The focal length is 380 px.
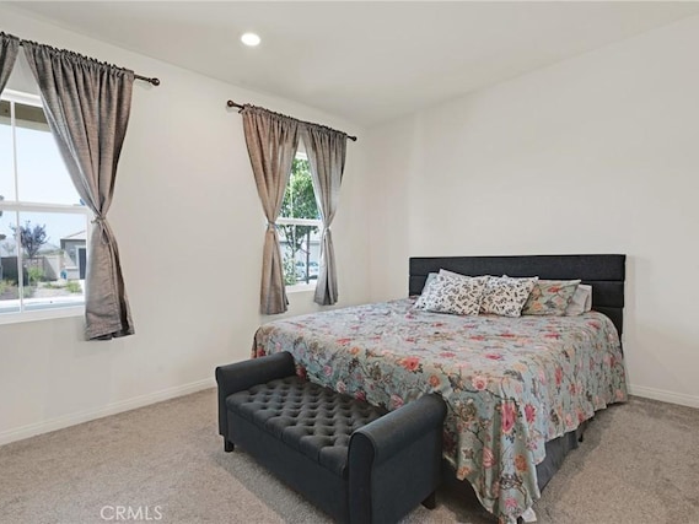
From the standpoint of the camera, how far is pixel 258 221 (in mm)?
3932

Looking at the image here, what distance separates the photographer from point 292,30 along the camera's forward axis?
286 centimetres

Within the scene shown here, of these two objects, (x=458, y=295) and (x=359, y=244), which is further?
(x=359, y=244)

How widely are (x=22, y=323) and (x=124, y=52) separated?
2144 mm

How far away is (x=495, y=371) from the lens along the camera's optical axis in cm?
171

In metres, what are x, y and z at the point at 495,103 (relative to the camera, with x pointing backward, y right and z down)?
(-3.79, 1.47, -1.58)

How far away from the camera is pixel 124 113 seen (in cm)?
300

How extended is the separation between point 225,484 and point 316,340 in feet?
2.93

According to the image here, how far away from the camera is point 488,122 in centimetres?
386

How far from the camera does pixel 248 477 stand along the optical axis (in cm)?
208

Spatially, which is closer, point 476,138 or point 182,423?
point 182,423

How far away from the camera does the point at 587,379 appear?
2.34 metres

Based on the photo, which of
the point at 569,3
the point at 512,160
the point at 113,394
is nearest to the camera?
the point at 569,3

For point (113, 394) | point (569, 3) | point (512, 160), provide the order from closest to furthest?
point (569, 3) < point (113, 394) < point (512, 160)

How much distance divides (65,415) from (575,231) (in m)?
4.25

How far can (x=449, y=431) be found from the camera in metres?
1.74

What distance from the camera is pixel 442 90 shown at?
3.89 metres

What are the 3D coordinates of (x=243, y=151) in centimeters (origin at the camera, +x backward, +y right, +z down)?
(-380, -103, -108)

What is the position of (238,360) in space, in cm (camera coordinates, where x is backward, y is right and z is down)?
(-382, -108, 96)

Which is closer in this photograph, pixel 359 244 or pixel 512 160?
pixel 512 160

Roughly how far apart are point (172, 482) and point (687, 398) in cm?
352

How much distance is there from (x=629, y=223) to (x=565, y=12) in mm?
1661

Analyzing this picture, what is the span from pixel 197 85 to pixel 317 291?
2375 mm
